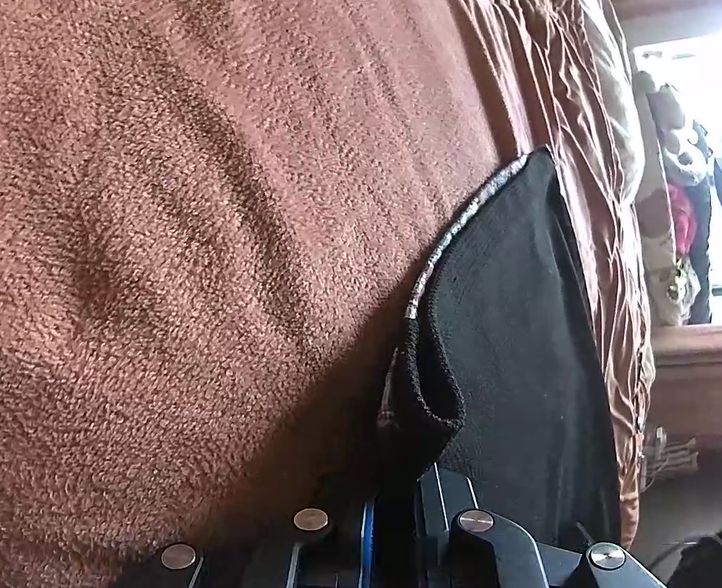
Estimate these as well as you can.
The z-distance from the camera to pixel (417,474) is 9 centimeters.
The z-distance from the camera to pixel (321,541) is 7 centimeters.
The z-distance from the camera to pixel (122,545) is 6 centimeters.
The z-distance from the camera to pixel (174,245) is 8 centimeters.
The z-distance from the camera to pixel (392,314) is 14 centimeters.
